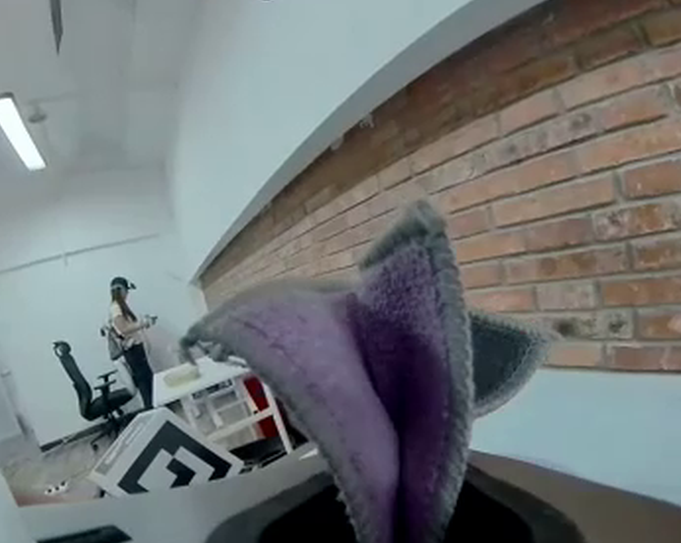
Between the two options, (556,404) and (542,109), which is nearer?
(556,404)

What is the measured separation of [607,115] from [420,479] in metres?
0.559

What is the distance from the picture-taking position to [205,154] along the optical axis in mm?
1745

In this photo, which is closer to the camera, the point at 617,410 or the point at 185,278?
the point at 617,410

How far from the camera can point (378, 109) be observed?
73.9 cm

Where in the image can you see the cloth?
(390, 359)

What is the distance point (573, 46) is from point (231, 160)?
4.397 ft

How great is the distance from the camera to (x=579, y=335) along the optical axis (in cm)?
41.2

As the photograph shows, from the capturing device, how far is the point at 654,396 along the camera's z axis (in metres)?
0.258

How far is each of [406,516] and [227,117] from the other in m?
1.567

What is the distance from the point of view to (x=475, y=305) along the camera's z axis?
60.1 cm

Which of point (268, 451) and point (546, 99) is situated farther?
point (268, 451)

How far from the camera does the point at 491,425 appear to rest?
14.92 inches

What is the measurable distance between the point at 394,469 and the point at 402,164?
28.69 inches

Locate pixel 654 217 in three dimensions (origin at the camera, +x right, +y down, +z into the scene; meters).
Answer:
(0.458, -0.095, 0.290)

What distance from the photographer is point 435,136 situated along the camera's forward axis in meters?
0.614

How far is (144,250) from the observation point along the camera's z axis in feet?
11.209

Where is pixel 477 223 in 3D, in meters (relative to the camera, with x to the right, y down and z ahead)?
(0.277, -0.104, 0.566)
